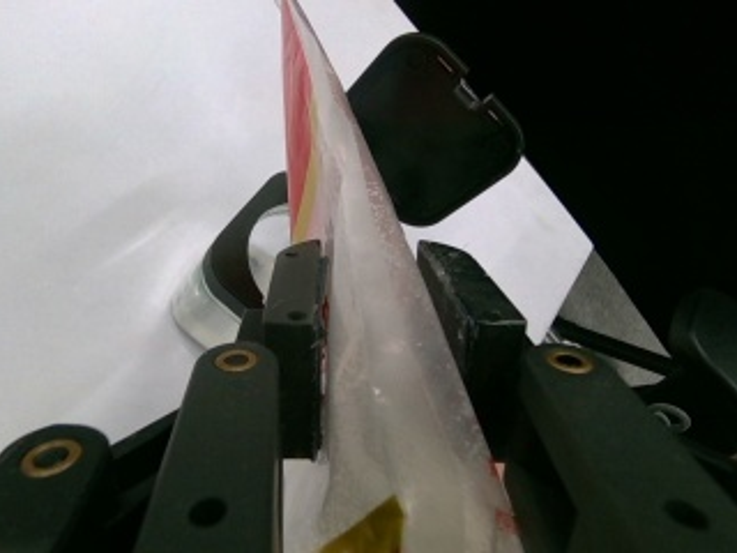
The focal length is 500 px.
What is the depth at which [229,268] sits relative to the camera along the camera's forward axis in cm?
20.3

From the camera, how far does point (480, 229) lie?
1.367ft

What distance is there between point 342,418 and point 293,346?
0.013 m

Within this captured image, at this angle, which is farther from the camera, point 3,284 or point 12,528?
point 3,284

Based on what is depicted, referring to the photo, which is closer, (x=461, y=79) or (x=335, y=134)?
(x=335, y=134)

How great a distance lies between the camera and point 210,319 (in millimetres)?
251

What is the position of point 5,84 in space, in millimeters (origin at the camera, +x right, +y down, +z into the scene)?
(-195, -104, 249)

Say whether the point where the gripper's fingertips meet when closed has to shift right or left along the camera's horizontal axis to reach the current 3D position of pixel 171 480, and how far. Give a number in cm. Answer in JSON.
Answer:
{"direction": "left", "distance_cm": 2.0}

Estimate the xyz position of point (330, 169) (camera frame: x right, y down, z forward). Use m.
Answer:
(-0.008, -0.022, 0.104)

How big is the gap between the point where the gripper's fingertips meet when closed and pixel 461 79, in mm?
125

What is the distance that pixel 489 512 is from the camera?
6.5cm

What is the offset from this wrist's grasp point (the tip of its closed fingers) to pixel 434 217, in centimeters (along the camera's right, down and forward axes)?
(3.2, -3.0, 13.1)

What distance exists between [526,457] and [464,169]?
160 mm

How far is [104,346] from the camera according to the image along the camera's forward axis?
0.240m

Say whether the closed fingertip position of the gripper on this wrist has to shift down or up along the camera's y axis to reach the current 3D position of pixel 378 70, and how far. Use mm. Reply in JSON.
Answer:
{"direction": "up", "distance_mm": 86}

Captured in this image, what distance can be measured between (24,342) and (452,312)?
222mm

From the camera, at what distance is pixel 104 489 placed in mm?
57

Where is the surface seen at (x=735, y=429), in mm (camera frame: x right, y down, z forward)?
(259, 109, 379)

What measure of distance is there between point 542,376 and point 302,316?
0.123 feet

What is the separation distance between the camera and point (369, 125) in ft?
0.723

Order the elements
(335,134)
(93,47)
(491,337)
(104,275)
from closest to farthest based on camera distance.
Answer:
(491,337) < (335,134) < (104,275) < (93,47)

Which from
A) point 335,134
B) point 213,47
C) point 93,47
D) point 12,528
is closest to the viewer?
point 12,528

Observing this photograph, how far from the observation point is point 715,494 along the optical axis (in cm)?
5.6

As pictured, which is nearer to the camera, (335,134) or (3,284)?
(335,134)

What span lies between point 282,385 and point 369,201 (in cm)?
3.7

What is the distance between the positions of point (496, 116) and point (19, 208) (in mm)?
231

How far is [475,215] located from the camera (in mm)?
418
